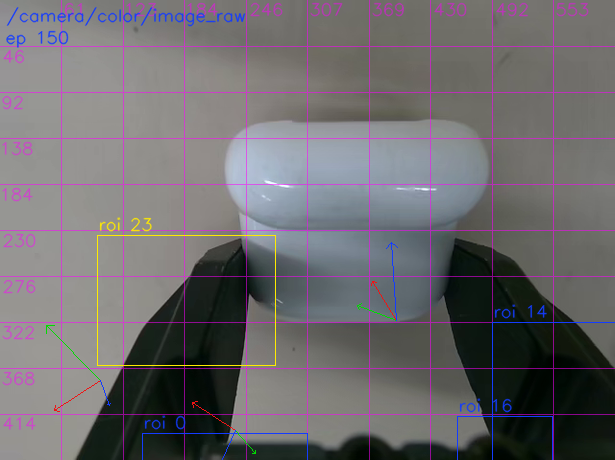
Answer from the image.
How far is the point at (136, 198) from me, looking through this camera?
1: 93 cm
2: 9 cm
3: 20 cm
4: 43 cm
2
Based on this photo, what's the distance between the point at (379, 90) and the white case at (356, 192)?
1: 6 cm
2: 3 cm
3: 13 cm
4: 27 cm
2
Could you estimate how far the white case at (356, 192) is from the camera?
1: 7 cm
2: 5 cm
1
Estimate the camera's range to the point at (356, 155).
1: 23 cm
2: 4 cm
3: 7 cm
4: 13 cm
3
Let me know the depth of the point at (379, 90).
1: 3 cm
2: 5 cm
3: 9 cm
3
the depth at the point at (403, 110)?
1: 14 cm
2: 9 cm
2
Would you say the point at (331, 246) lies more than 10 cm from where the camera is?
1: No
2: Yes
1
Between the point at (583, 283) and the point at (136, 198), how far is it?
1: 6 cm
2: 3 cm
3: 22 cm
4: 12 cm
4
